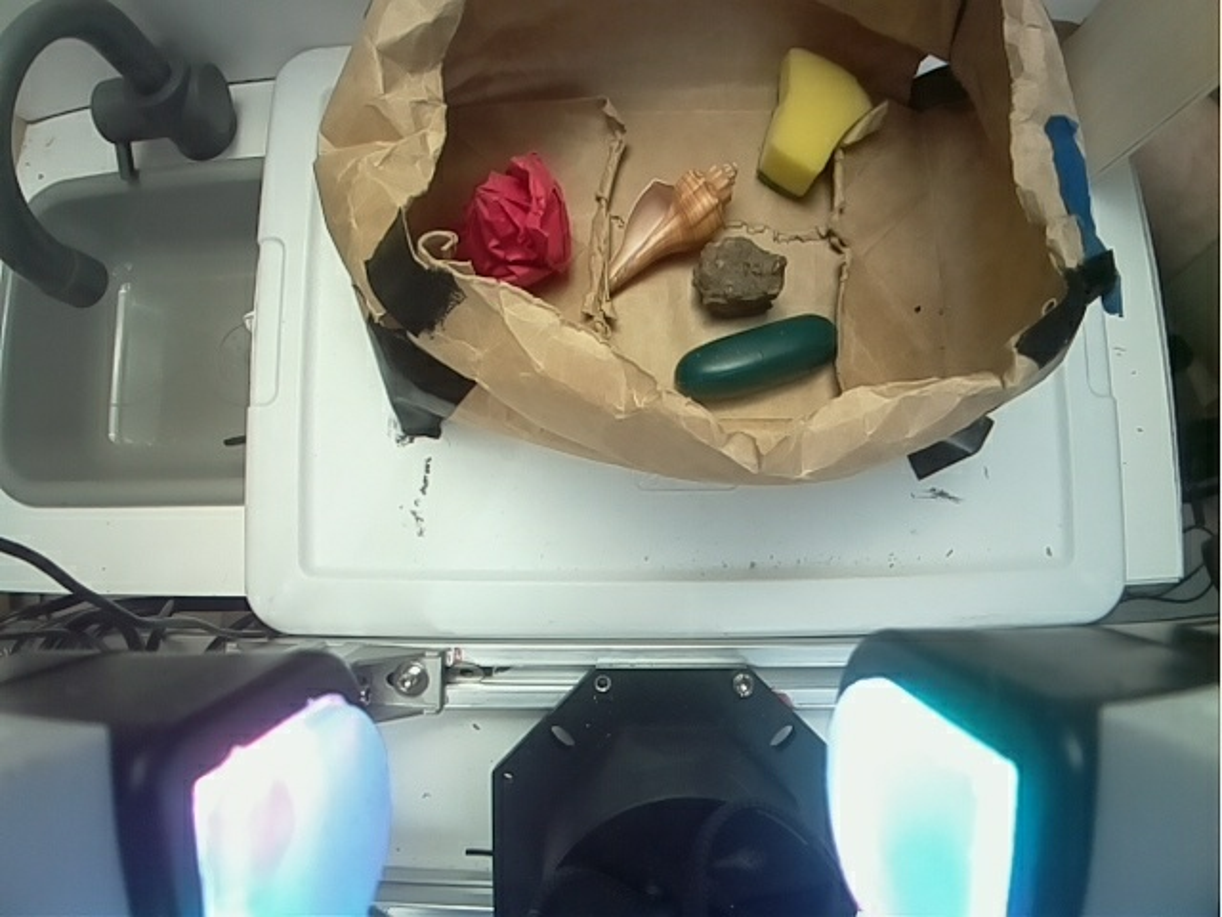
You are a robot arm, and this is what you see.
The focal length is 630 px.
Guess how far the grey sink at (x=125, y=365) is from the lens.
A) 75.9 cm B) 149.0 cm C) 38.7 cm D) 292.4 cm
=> C) 38.7 cm
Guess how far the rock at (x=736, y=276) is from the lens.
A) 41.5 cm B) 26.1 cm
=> B) 26.1 cm
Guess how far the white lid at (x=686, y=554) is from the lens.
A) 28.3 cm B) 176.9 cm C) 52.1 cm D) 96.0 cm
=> A) 28.3 cm
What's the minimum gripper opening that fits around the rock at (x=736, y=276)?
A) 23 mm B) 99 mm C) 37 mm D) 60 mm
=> C) 37 mm
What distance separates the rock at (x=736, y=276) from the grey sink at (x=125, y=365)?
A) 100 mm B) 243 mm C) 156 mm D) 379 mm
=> D) 379 mm
